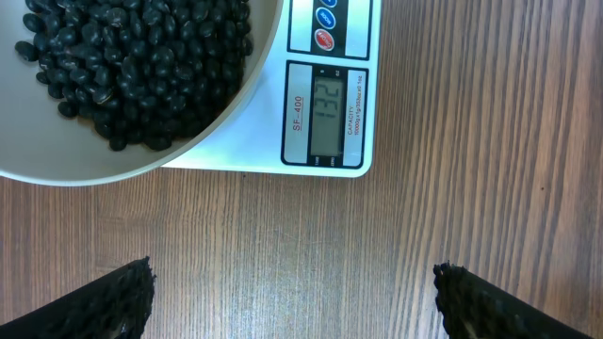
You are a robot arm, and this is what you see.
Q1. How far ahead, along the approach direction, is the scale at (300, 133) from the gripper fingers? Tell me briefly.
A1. The approach depth from the fingertips to the scale at (300, 133) is about 4.7 inches.

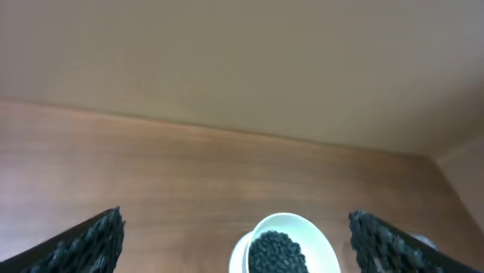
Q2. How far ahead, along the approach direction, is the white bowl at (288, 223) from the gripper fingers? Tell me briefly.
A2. The approach depth from the fingertips to the white bowl at (288, 223) is about 9.9 inches.

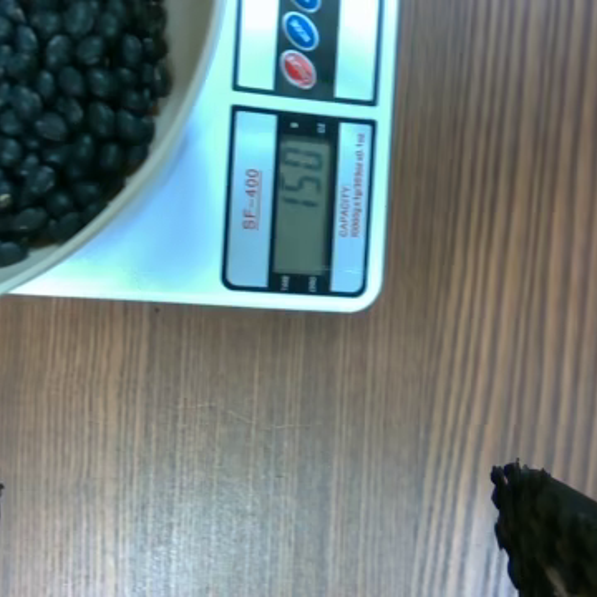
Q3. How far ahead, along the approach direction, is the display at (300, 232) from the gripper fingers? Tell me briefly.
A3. The approach depth from the fingertips to the display at (300, 232) is about 4.8 inches.

